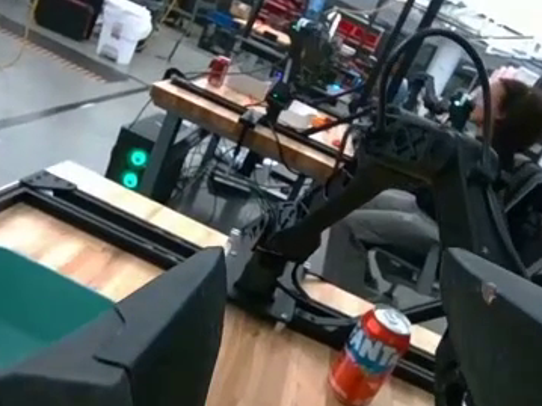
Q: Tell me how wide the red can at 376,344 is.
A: Approx. 0.06 m.
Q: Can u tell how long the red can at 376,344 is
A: Approx. 0.13 m.
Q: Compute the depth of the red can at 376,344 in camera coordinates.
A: Approx. 0.58 m.
